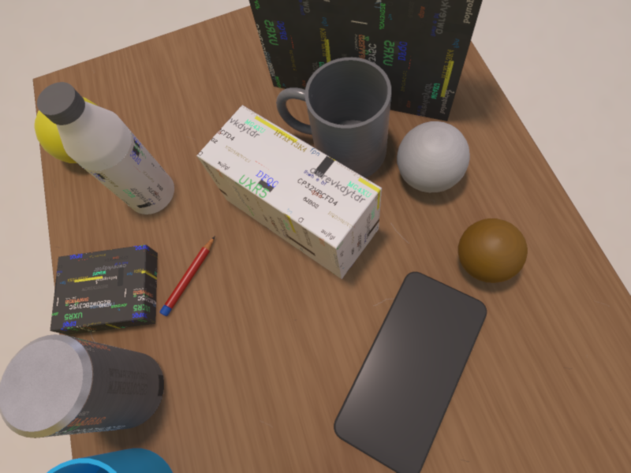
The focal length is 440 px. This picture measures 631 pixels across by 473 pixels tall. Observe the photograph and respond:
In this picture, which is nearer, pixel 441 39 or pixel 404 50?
pixel 441 39

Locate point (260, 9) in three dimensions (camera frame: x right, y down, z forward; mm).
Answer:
(-51, -210, 406)

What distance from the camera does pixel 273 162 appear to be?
1.213 ft

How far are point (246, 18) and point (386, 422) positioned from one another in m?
0.49

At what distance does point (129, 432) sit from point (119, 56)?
1.443 ft

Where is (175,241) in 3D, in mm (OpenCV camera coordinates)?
(-144, 5, 454)

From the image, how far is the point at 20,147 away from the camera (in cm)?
130.4

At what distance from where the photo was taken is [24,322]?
1.10 meters

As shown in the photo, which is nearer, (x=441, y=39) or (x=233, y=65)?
(x=441, y=39)

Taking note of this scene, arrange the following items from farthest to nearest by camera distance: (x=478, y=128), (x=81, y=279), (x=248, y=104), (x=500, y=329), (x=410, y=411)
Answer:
(x=248, y=104) → (x=478, y=128) → (x=81, y=279) → (x=500, y=329) → (x=410, y=411)

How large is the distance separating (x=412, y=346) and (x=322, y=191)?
0.16m

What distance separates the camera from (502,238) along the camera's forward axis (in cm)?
36.0

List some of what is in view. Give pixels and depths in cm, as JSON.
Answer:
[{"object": "pen", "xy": [186, 278], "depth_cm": 42.9}, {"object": "phone", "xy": [411, 373], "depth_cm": 37.7}, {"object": "box", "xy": [293, 189], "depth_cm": 35.9}, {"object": "ball", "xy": [492, 250], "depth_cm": 36.0}]

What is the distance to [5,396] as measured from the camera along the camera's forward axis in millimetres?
291

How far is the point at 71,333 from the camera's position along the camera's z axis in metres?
0.43

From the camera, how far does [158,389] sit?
387 millimetres

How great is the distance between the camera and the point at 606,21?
1244 millimetres

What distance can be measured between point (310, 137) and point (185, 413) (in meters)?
0.30
